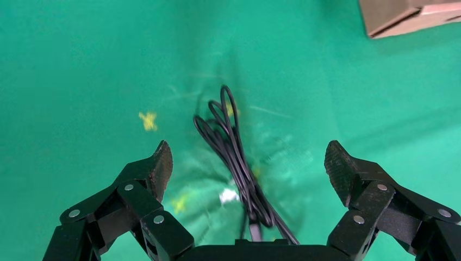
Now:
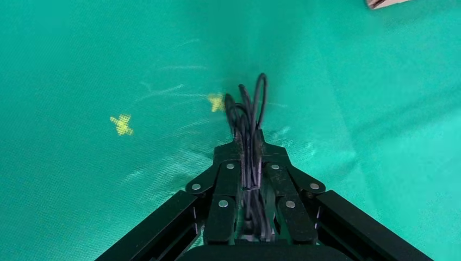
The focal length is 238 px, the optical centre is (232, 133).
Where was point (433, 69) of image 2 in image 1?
[422, 94]
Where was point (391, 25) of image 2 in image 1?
[387, 52]
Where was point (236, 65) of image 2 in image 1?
[249, 77]
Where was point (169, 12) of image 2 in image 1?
[196, 28]
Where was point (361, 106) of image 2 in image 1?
[356, 122]
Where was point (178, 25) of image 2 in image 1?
[202, 39]
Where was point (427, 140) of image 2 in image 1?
[412, 156]
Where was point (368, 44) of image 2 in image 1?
[366, 67]
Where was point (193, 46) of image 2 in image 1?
[214, 58]
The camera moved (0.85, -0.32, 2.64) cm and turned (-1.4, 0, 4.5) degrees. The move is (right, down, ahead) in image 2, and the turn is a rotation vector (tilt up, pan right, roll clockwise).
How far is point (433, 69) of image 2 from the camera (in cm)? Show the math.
Same point in image 1: (422, 94)
Lens distortion: small
With the camera's turn undone = (422, 94) rotated by (1.4, 0, -4.5) degrees = (419, 73)
Disparity in x = 419 - 433 = -14 px
Pixels from centre = 419 - 232 = 187 px
Depth = (focal length * move right - pixels from centre * move ahead) / disparity = (238 * 0.85 - 187 * 2.64) / (-14) = (202.3 - 493.68) / (-14) = -291.38 / (-14) = 20.8 cm
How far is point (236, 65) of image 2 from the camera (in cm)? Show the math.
Same point in image 1: (249, 77)
Lens distortion: small
With the camera's turn undone = (249, 77) rotated by (1.4, 0, -4.5) degrees = (244, 70)
Disparity in x = 244 - 236 = 8 px, too small to triangulate
Estimated depth ≈ 18.1 cm
